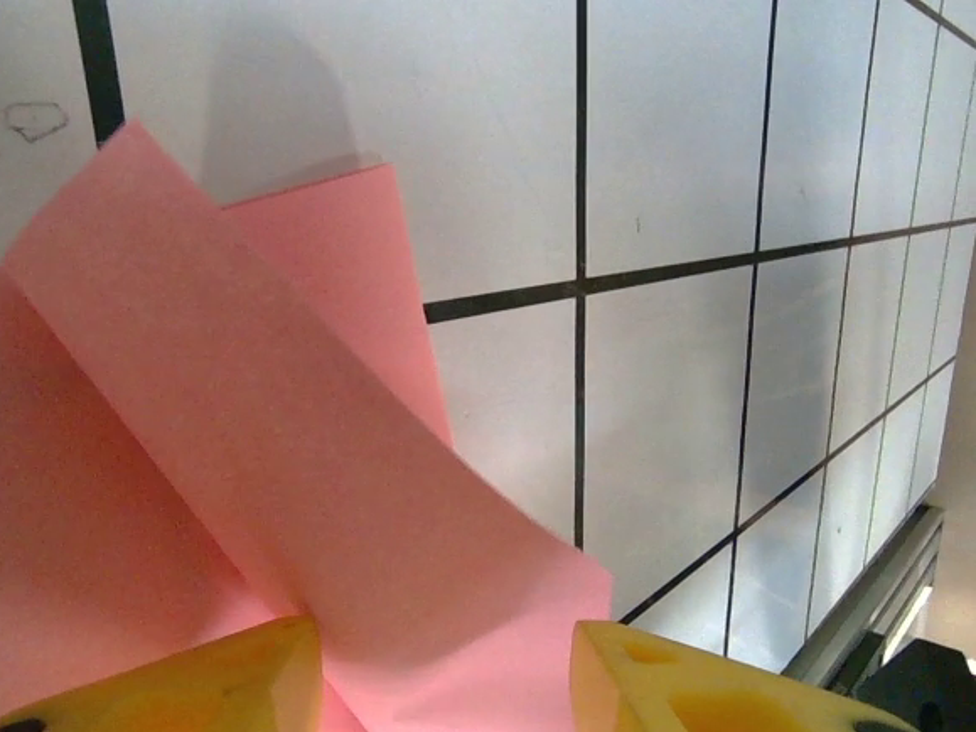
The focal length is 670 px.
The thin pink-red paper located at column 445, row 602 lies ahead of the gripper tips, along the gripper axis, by 0.7 cm.
